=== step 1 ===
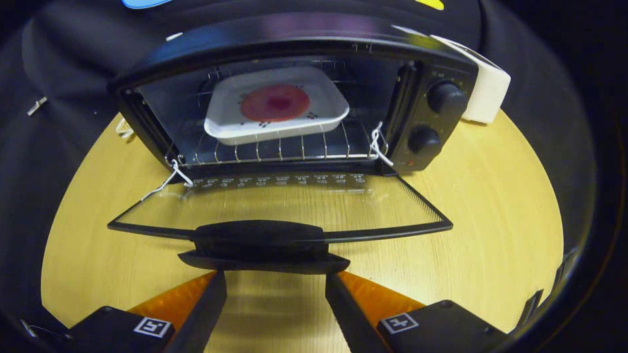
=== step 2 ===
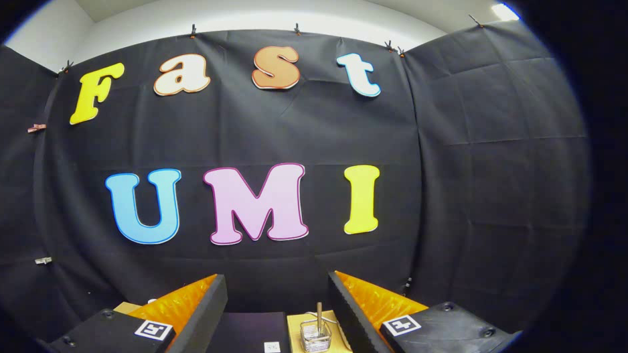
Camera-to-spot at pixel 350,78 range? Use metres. Approx. 0.835 m.
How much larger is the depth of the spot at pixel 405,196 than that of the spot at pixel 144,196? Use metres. Approx. 0.303 m.
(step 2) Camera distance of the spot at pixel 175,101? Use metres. Approx. 0.649 m.
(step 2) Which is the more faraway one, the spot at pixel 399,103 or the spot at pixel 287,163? The spot at pixel 399,103.
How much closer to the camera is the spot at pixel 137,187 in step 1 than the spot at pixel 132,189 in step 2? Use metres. 0.343 m.
